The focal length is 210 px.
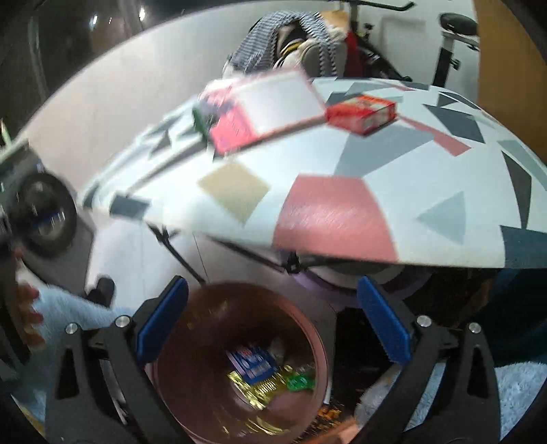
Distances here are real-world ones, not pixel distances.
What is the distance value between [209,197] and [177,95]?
1154 millimetres

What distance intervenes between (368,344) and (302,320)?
0.314 m

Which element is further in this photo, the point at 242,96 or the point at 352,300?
the point at 352,300

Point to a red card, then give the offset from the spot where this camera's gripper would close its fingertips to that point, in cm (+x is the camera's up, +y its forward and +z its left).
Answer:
[270,106], offset (18.0, 10.9, 0.5)

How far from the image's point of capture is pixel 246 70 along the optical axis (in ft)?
2.732

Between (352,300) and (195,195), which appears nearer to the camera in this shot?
(195,195)

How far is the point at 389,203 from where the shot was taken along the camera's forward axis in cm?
13.3

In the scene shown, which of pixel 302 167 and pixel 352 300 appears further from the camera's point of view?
pixel 352 300

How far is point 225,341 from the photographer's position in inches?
15.39

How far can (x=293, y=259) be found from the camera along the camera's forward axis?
394 mm

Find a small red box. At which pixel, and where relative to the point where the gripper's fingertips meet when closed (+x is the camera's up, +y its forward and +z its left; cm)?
(362,112), offset (15.6, 7.0, -9.9)

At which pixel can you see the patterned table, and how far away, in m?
[427,177], 0.141 m

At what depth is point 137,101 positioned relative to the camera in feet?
2.830

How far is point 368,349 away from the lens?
1.307ft

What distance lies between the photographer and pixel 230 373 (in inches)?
14.68

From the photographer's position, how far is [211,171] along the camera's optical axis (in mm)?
219

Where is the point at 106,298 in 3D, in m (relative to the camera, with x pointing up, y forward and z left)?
(-0.358, 0.678, 0.758)

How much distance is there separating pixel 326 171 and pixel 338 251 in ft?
0.252

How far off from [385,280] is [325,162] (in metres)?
0.323

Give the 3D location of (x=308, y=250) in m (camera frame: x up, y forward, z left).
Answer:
(-0.020, 0.136, -0.023)

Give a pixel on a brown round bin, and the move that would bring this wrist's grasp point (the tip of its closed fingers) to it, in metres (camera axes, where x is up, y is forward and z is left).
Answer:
(196, 358), offset (-0.245, 0.206, 0.156)
